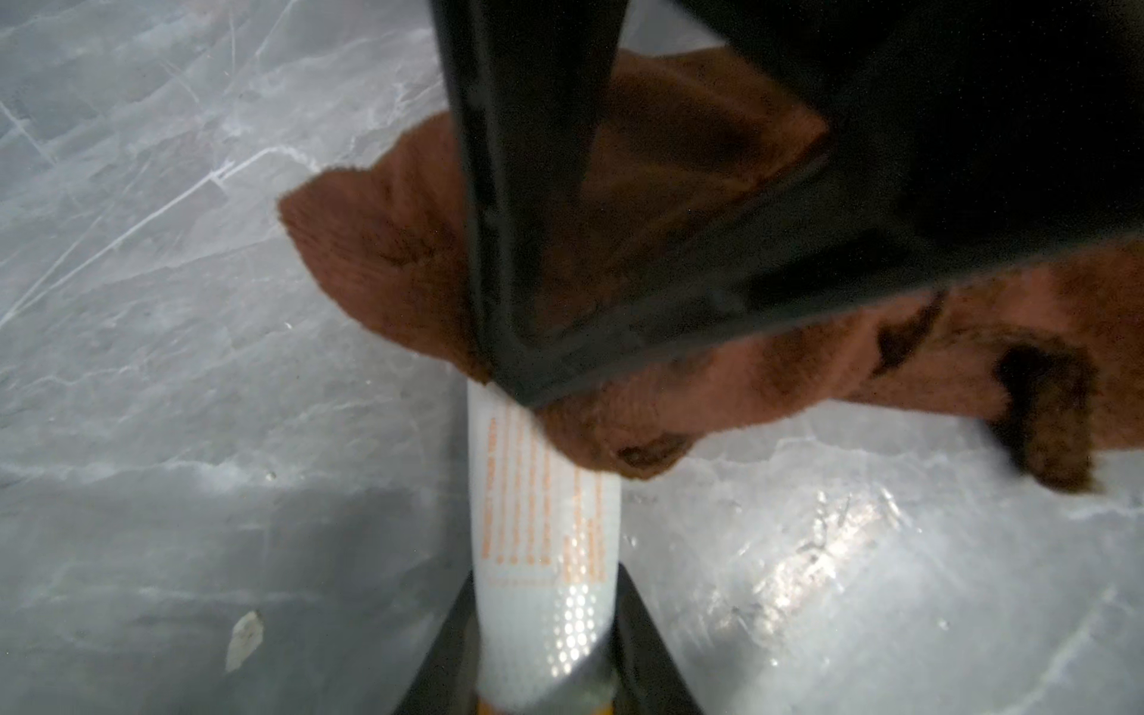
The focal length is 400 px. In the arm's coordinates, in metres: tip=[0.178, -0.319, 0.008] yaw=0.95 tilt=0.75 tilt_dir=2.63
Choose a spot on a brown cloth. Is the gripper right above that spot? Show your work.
Brown cloth: pixel (1019, 348)
Where the gripper would land: (557, 584)
Error right in the image ≈ 0.112 m
Error up in the image ≈ 0.050 m
Image right, in the arm's axes = (cos(yaw), sin(yaw)) = (cos(0.95), sin(0.95)) = (0.582, 0.813)
Image up, in the arm's axes = (-sin(yaw), cos(yaw)) = (-0.813, 0.582)
Move = error right · image right + error up · image up = 0.112 · (0.582, 0.813) + 0.050 · (-0.813, 0.582) = (0.025, 0.120) m
Target = tip + move = (0.178, -0.319) + (0.025, 0.120) = (0.203, -0.199) m
Distance to move = √(0.025² + 0.120²) = 0.123 m
Lined up (within 0.02 m)? 0.123 ≥ 0.02, so no
